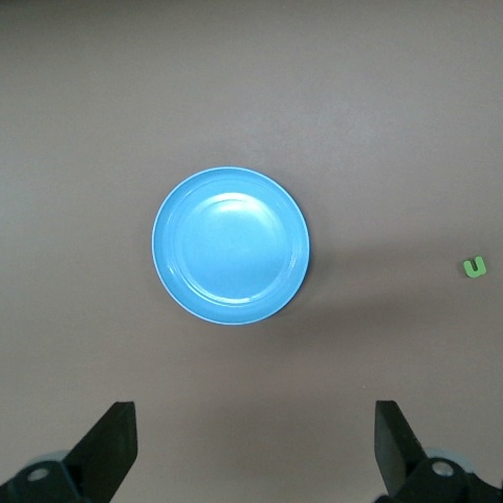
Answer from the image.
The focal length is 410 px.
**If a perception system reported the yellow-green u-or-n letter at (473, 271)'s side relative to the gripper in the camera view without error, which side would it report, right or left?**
Right

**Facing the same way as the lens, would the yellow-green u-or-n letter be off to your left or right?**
Right

